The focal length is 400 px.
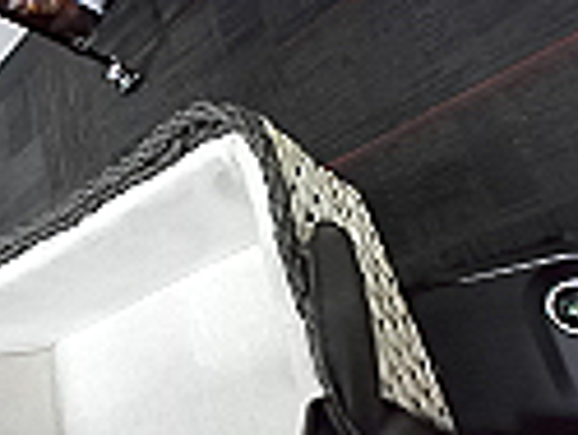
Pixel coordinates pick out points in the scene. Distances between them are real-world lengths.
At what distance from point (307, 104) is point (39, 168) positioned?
1.119 meters

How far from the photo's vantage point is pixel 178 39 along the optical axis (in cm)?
119.1

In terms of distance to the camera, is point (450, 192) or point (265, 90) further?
point (265, 90)

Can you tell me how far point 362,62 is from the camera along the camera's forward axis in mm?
878

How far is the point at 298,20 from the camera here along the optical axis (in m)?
0.981

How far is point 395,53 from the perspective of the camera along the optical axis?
84.3 cm

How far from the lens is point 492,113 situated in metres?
0.734

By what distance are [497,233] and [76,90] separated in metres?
1.424

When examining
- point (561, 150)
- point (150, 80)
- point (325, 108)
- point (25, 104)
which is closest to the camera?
point (561, 150)

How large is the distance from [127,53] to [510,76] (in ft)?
3.703

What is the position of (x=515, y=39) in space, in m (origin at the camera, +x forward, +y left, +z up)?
(0.730, -0.407, 0.320)

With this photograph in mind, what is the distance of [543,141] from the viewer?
2.255 feet

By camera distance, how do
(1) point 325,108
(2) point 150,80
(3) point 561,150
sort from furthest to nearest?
(2) point 150,80 > (1) point 325,108 > (3) point 561,150

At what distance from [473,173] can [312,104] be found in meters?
0.386

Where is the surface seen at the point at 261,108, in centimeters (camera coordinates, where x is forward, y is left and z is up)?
(100.1, 6.9, 26.9)

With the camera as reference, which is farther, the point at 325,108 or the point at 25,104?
the point at 25,104

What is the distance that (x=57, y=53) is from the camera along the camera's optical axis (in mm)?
1534

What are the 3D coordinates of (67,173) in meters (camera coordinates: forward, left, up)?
(1.392, 0.771, 0.153)

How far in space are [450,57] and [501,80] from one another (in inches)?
4.24

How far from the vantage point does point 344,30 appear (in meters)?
0.913

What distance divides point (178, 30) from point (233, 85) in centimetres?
31.4

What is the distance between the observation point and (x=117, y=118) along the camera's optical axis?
4.222 ft
